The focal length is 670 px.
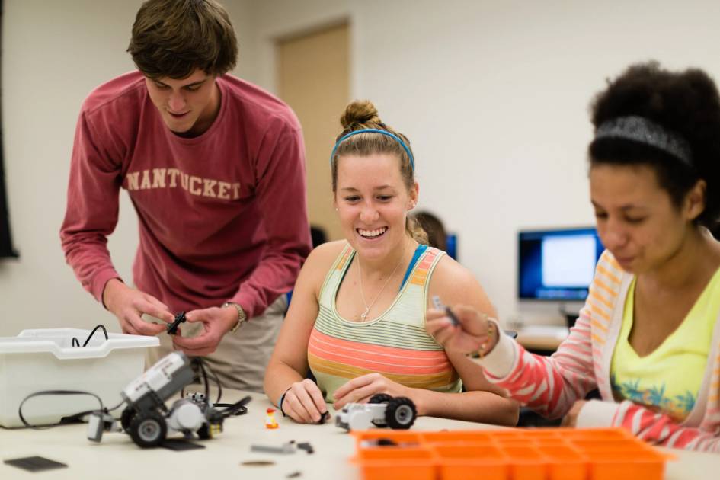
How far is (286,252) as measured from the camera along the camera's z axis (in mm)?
2033

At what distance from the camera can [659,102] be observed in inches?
43.4

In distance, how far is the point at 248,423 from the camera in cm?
137

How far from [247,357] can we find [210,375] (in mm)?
124

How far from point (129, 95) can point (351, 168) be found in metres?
0.75

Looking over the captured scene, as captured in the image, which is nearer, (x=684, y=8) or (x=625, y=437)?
(x=625, y=437)

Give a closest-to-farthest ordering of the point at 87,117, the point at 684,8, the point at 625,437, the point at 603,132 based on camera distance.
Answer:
the point at 625,437
the point at 603,132
the point at 87,117
the point at 684,8

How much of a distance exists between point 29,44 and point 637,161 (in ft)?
12.1

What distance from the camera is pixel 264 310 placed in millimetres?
1995

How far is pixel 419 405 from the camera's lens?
1383mm

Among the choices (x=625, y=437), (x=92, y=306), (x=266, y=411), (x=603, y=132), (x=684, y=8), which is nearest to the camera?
(x=625, y=437)

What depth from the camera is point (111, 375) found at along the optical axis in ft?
4.66

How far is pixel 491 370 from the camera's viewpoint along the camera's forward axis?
4.12ft

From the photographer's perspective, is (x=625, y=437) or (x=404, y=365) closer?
(x=625, y=437)

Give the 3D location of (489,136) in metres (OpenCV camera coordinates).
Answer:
(0.77, -0.61, 3.96)

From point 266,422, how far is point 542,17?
3.14 meters

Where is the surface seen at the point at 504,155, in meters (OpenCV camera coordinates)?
(0.84, -0.49, 3.91)

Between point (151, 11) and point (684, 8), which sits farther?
point (684, 8)

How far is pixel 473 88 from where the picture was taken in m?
4.04

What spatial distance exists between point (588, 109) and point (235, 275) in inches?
48.7

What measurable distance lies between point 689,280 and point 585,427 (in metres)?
0.34

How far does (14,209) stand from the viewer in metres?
3.72

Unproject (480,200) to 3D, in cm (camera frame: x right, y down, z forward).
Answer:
(72, -23, 400)
